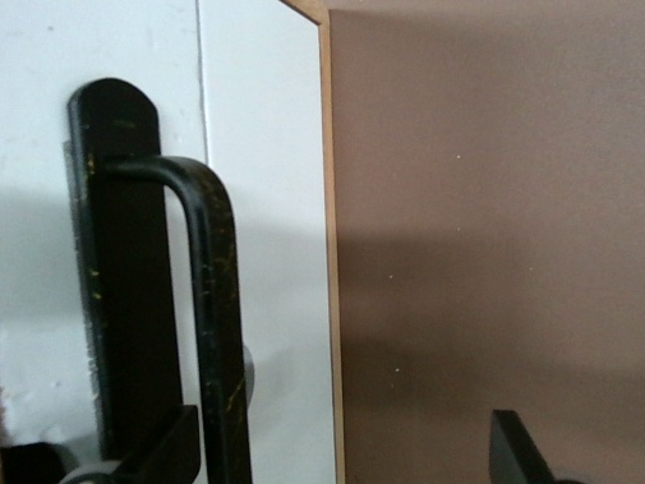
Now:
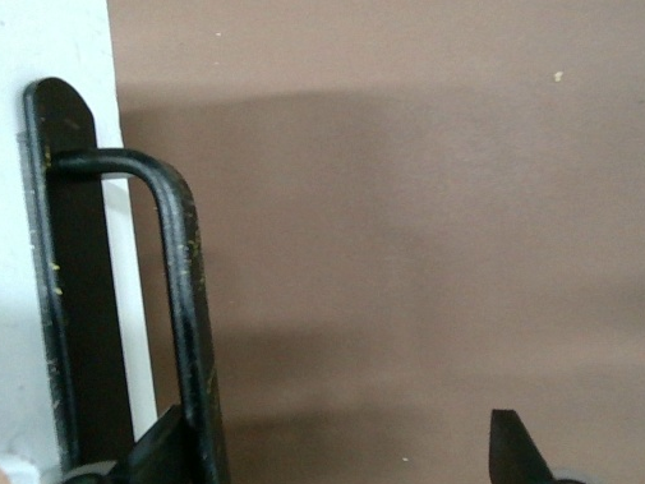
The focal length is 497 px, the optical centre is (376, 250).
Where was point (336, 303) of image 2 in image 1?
out of view
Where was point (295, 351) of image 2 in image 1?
[599, 333]
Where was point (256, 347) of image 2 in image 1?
[553, 322]
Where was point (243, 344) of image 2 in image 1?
[538, 315]
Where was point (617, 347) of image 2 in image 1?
out of view
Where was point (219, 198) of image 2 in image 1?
[532, 150]
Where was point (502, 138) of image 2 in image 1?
out of view
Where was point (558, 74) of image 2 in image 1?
out of view
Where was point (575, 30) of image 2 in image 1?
out of view
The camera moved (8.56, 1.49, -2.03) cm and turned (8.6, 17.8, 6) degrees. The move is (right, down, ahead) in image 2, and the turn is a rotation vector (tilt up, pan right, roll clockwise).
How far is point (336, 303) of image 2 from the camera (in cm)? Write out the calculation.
Match in image 1: out of view, so can't triangulate
Depth ~ 28.7 cm
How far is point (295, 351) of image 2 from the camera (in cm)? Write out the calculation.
Match in image 1: (599, 333)
Lens distortion: small
Corrected for the turn = (599, 333) rotated by (-8.6, -17.8, -6) degrees = (446, 387)
Parallax in x = 446 - 295 = 151 px
Pixels from centre = 446 - 376 = 70 px
Depth = (focal length * move right - pixels from centre * move ahead) / parallax = (497 * 8.56 - 70 * (-2.03)) / 151 = (4254.32 - (-142.1)) / 151 = 4396.42 / 151 = 29.1 cm
